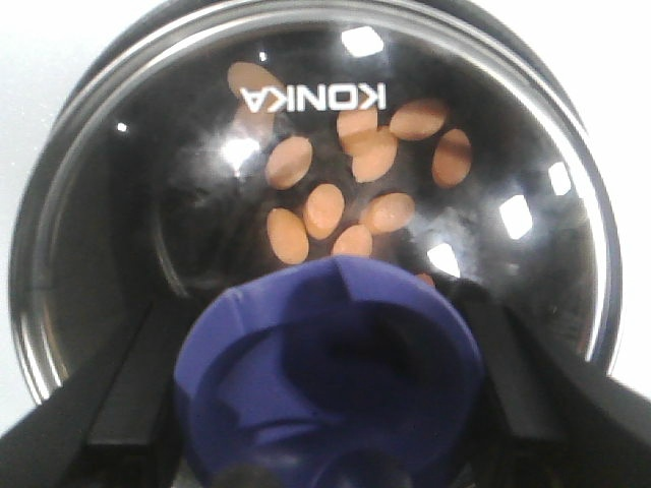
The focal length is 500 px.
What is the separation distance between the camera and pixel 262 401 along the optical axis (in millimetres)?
86

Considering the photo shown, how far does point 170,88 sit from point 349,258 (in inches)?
3.21

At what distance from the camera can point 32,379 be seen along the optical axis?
0.132 metres

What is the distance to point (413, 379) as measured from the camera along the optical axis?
0.088 meters

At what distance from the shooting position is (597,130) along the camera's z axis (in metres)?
0.225

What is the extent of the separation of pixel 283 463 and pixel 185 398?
19 mm

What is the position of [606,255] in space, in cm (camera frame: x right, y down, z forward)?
(7.7, 0.9, 13.9)

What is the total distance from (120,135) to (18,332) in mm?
58

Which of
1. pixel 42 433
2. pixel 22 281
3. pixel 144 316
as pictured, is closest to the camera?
pixel 42 433

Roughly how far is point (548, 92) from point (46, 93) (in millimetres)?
201

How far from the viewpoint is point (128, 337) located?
0.089 metres

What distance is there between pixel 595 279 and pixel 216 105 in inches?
4.61

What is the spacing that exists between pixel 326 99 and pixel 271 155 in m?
0.023

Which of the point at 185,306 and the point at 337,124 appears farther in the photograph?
the point at 337,124

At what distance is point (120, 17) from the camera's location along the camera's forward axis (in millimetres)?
212

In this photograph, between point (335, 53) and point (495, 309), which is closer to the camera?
point (495, 309)

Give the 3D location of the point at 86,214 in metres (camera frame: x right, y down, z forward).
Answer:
(-0.065, -0.002, 0.136)

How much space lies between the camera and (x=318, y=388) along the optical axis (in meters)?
0.088

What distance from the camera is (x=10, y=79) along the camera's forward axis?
0.217 meters

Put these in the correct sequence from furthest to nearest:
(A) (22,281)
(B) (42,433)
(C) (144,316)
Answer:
(A) (22,281)
(C) (144,316)
(B) (42,433)

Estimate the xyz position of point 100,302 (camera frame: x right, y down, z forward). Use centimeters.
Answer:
(-6.4, 2.3, 14.2)

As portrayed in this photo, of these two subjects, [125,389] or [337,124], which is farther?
[337,124]

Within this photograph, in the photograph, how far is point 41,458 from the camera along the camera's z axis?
65mm
